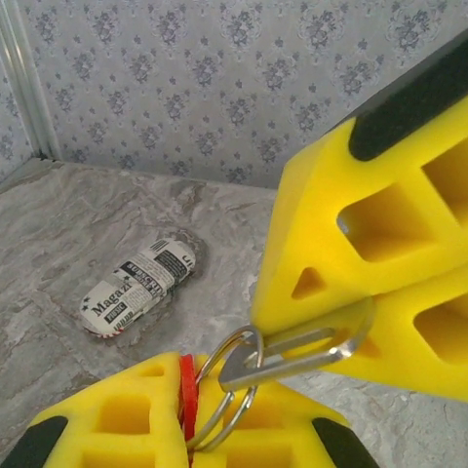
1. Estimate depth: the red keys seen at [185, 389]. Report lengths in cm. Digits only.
7.2
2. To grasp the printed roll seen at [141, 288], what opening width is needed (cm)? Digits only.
6.4
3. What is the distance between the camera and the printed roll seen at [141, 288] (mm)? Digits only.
438
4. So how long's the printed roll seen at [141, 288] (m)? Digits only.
0.159
